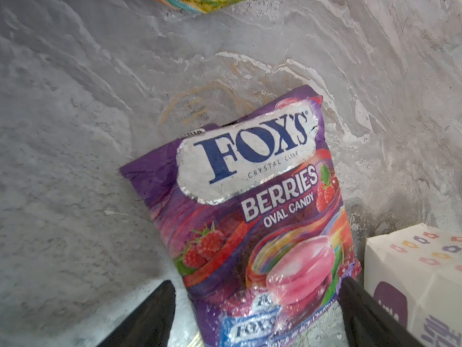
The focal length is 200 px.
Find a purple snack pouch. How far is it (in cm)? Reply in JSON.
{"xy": [238, 190], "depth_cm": 9.3}
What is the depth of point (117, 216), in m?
0.095
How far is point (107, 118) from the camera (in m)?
0.093
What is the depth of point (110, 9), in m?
0.093
